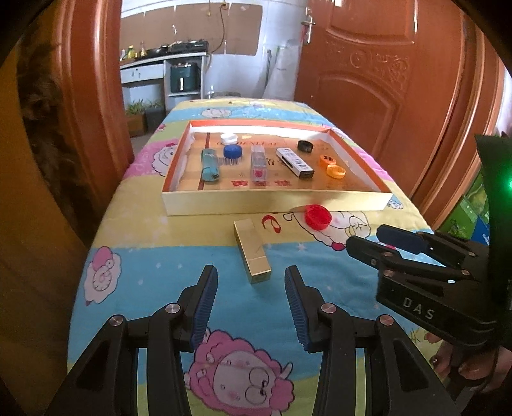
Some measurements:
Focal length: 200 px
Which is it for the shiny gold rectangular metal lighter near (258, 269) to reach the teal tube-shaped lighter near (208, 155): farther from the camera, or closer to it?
farther

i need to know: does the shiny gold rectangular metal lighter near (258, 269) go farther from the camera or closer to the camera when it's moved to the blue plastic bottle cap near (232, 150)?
farther

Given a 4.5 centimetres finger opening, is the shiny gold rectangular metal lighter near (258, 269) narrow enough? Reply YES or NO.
YES

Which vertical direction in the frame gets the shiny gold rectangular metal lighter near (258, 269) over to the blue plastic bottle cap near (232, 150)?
up

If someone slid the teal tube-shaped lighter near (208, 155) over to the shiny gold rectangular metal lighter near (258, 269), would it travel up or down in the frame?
down

